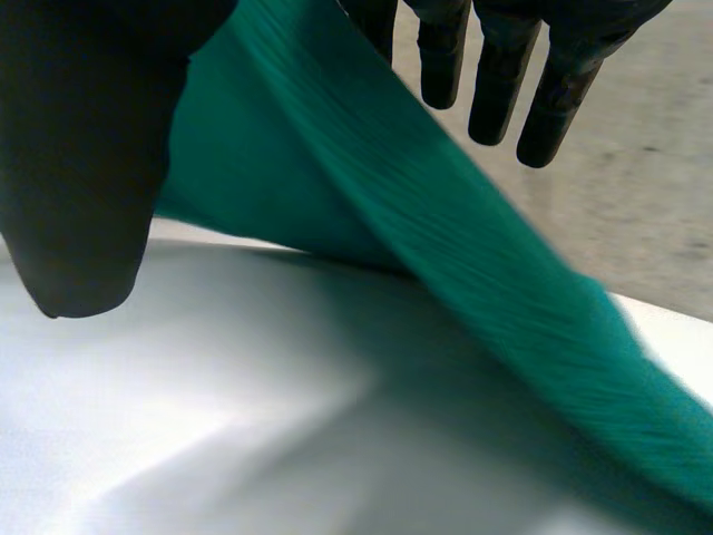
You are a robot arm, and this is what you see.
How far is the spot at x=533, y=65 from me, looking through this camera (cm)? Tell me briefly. I'd say 53.7 cm.
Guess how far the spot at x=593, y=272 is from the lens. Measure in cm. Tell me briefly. It's about 53.3 cm away.
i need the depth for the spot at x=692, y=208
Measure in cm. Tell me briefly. 47.2 cm or so.
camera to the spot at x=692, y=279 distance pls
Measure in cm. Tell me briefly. Looks like 48.1 cm.
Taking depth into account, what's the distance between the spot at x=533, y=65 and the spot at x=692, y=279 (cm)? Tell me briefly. Roughly 30.9 cm in a straight line.
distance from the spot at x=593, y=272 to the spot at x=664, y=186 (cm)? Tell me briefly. They're about 12.1 cm apart.
